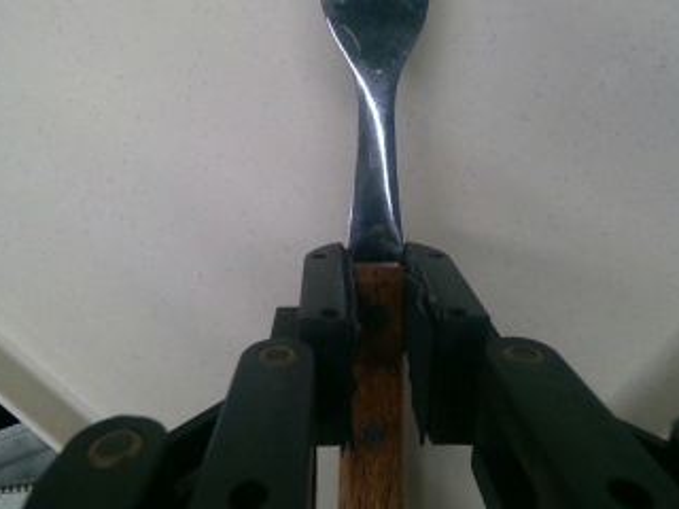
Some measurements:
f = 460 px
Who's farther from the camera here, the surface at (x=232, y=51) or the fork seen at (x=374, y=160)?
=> The surface at (x=232, y=51).
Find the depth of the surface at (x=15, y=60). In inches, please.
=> 5.5in.
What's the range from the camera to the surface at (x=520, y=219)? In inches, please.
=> 4.5in.
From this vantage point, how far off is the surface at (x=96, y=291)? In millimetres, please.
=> 146mm.
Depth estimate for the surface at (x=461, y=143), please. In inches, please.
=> 4.5in.
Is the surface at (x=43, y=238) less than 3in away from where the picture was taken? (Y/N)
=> N.
